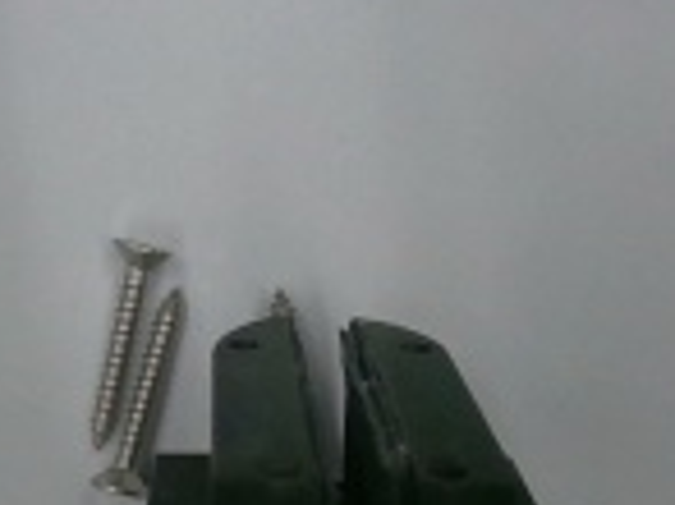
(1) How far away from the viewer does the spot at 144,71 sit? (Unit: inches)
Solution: around 4.7 inches
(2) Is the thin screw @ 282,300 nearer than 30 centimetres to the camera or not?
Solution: yep
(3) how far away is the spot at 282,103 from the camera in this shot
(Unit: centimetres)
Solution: around 12.1 centimetres
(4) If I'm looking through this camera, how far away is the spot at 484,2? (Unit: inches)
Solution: around 4.8 inches
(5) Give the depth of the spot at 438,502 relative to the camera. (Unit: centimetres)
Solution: around 7.1 centimetres
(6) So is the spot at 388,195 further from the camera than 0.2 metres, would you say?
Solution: nope
